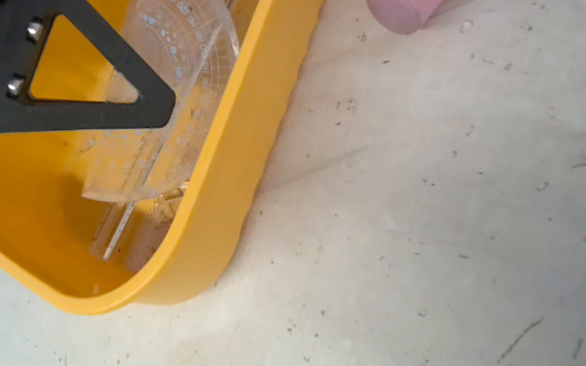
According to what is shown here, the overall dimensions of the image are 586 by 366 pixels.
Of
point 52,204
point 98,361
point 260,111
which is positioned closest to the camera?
point 260,111

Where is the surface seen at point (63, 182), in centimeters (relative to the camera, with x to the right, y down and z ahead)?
(-14.5, 0.0, 27.0)

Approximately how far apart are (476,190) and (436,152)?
0.065ft

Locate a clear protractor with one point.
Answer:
(170,7)

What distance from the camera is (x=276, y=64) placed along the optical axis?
21.4 cm

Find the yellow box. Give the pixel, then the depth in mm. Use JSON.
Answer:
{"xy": [236, 229], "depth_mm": 214}

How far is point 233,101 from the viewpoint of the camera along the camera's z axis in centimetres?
17.7

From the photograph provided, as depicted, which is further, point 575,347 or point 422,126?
point 422,126

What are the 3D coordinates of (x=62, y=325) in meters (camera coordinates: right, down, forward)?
(-0.133, 0.078, 0.249)

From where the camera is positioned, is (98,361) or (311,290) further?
(98,361)

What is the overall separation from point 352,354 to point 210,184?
0.083m

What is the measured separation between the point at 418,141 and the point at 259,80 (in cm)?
7.0

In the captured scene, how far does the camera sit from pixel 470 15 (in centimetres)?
22.4

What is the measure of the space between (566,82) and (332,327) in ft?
0.403

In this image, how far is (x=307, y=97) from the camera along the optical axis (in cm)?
23.9

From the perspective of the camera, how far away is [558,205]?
0.631ft

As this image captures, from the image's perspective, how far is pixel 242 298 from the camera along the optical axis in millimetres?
219

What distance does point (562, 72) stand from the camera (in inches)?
8.08

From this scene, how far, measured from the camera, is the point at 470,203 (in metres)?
0.201
